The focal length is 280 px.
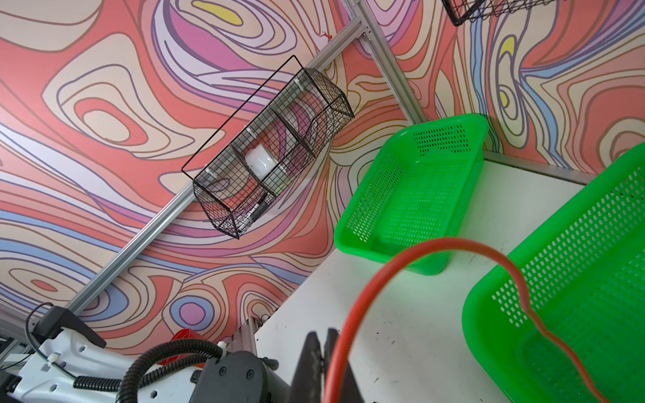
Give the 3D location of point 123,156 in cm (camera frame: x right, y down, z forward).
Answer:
(-43.3, -9.3, 59.2)

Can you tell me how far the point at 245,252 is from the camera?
2.517ft

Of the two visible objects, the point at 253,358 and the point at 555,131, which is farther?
the point at 555,131

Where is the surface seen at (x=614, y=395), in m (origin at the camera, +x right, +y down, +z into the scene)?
(0.324, 0.199, 0.316)

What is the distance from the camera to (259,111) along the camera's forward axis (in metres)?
0.658

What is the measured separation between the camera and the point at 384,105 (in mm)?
768

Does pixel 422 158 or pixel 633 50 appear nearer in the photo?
pixel 633 50

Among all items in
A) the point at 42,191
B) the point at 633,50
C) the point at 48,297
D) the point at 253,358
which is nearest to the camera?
the point at 253,358

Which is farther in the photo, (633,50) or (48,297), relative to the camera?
(48,297)

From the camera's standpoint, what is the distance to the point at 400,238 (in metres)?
0.651

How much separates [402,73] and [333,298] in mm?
568

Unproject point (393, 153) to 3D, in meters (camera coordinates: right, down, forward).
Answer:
(0.198, -0.127, 0.759)

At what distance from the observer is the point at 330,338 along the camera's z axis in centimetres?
9.5

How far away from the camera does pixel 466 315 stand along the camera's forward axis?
370 mm

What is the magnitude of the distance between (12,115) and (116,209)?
0.775 feet

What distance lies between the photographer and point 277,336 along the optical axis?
0.719 metres

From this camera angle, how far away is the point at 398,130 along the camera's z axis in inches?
31.89

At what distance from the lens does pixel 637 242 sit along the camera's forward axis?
37.9 centimetres

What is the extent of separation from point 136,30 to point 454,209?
2.255 ft

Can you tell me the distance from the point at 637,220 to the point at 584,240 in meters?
0.079

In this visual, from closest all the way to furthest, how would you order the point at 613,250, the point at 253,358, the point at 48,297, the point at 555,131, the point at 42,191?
the point at 253,358
the point at 613,250
the point at 555,131
the point at 42,191
the point at 48,297

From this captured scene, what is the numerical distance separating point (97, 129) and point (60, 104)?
6.8cm

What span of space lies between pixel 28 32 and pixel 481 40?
2.685 feet
